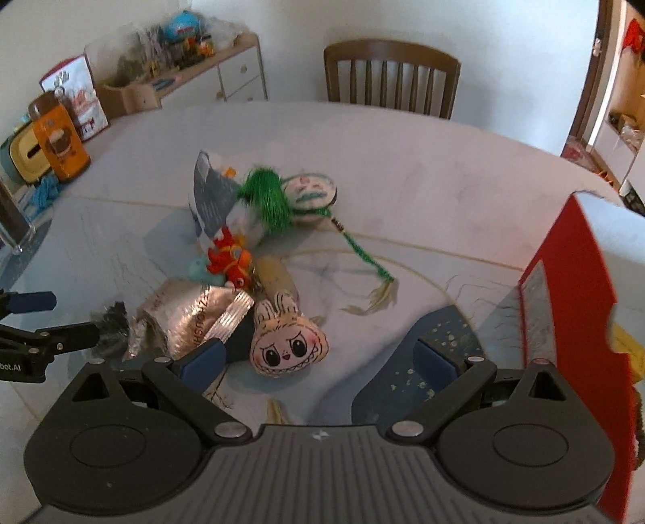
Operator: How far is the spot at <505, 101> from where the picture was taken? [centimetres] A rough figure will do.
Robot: 85 centimetres
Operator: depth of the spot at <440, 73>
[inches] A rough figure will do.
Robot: 31 inches
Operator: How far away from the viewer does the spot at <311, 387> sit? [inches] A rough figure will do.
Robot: 8 inches
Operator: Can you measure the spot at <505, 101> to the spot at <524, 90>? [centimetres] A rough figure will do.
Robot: 10 centimetres
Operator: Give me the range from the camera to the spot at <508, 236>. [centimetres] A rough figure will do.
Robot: 27 centimetres
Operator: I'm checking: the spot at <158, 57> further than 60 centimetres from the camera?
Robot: Yes
